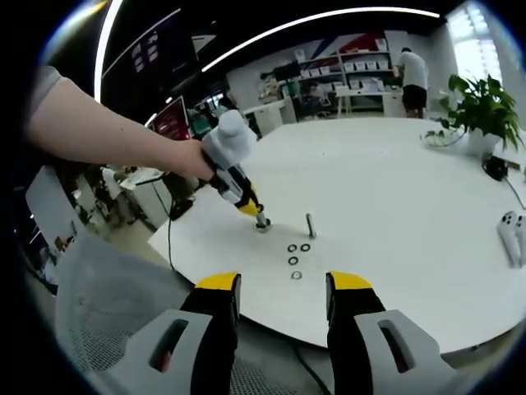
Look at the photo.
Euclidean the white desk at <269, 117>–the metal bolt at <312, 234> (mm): 3378
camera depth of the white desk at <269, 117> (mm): 3245
